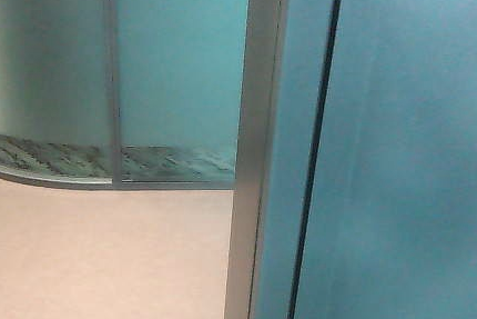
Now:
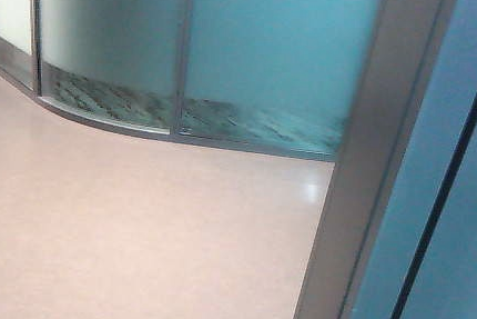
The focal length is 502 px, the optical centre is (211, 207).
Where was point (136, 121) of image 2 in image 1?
[78, 173]
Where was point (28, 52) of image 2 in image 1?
out of view
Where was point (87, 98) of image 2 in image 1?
[25, 155]
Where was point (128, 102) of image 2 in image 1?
[67, 154]
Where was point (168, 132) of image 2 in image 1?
[110, 181]
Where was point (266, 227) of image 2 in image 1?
[216, 262]
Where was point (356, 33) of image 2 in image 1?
hidden
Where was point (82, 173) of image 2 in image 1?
[31, 235]
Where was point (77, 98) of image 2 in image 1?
[15, 157]
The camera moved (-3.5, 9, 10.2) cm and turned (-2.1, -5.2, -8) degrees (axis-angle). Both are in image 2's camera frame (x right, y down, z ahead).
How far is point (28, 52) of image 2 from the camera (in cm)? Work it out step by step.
In image 1: out of view, so can't triangulate
Estimated depth ~ 296.2 cm
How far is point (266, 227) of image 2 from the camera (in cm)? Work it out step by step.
In image 1: (216, 262)
Lens distortion: small
Corrected for the turn = (216, 262) rotated by (2.1, 5.2, 8) degrees = (255, 247)
Shift in y = 247 - 227 = 20 px
Pixels from centre = 247 - 207 = 40 px
Depth = (focal length * move down - pixels from centre * move ahead) / shift = (502 * 9 - 40 * 10.2) / 20 = (4518 - 408) / 20 = 4110 / 20 = 205.5 cm
